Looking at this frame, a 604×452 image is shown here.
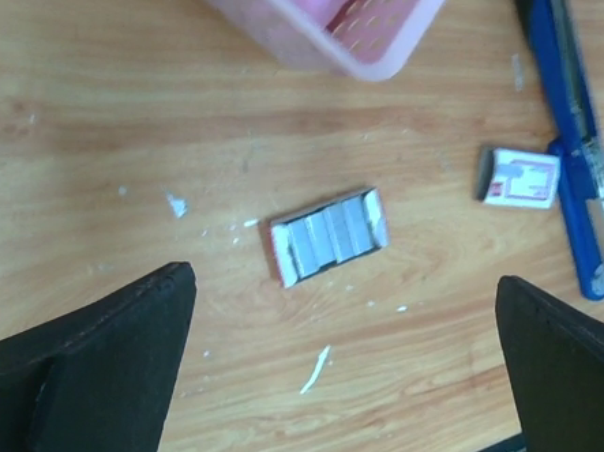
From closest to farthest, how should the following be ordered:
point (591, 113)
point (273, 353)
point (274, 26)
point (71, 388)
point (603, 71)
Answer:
point (71, 388) < point (274, 26) < point (273, 353) < point (591, 113) < point (603, 71)

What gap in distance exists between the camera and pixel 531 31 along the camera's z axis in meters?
0.354

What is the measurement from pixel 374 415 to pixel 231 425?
0.103 meters

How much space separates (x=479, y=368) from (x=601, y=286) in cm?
13.6

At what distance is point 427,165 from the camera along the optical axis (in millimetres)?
350

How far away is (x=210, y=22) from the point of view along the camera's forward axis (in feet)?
0.913

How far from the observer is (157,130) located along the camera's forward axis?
0.277m

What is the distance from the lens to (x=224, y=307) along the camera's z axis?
1.013 feet

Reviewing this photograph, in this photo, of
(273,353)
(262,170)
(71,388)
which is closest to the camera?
(71,388)

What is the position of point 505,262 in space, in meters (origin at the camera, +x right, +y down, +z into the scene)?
(0.155, 0.028, 0.395)

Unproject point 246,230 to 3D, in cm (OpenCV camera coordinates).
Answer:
(-3.1, 0.3, 30.6)

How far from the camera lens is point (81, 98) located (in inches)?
10.26

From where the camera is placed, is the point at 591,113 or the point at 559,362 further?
the point at 591,113

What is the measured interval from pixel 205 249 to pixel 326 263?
7.2 centimetres

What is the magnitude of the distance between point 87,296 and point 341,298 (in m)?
0.147

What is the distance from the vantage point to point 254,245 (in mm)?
310

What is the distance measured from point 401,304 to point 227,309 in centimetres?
12.2

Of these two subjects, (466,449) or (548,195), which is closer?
(548,195)

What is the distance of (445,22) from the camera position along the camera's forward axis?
13.23 inches

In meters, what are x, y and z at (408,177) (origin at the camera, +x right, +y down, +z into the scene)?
(0.070, -0.032, 0.345)

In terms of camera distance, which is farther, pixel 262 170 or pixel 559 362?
pixel 262 170

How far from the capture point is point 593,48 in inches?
15.58
